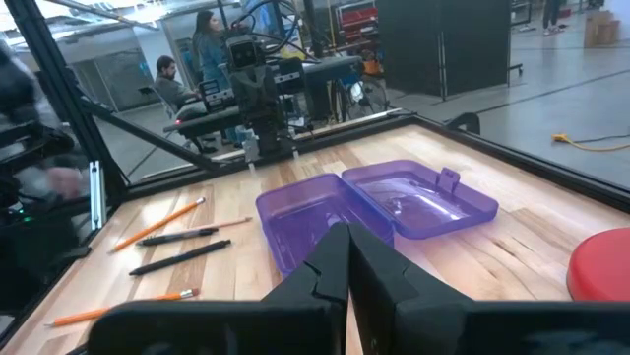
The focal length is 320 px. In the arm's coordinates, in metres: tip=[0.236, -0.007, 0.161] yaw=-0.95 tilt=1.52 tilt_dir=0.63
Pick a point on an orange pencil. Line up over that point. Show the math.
Orange pencil: at (71, 319)
Spot straight below the gripper: below the image
Offset right in the image ≈ -0.347 m
Offset up in the image ≈ 0.190 m
Image right, in the arm's axes = (cos(yaw), sin(yaw)) = (cos(-0.95), sin(-0.95)) = (0.582, -0.813)
Image up, in the arm's axes = (-sin(yaw), cos(yaw)) = (0.813, 0.582)
Move = offset right × image right + offset up × image up = -0.347 × (0.582, -0.813) + 0.190 × (0.813, 0.582) = (-0.047, 0.393) m
Target = tip + move = (0.236, -0.007) + (-0.047, 0.393) = (0.189, 0.386) m
Distance to move = √((-0.047)² + 0.393²) = 0.396 m
Lined up before the move (within 0.02 m)? 0.396 ≥ 0.02, so no
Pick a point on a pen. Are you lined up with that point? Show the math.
Pen: at (218, 246)
Spot straight below the gripper: below the image
Offset right in the image ≈ -0.189 m
Offset up in the image ≈ 0.296 m
Image right, in the arm's axes = (cos(yaw), sin(yaw)) = (cos(-0.95), sin(-0.95)) = (0.582, -0.813)
Image up, in the arm's axes = (-sin(yaw), cos(yaw)) = (0.813, 0.582)
Move = offset right × image right + offset up × image up = -0.189 × (0.582, -0.813) + 0.296 × (0.813, 0.582) = (0.131, 0.326) m
Target = tip + move = (0.236, -0.007) + (0.131, 0.326) = (0.367, 0.319) m
Distance to move = √(0.131² + 0.326²) = 0.351 m
Lined up (within 0.02 m)? 0.351 ≥ 0.02, so no
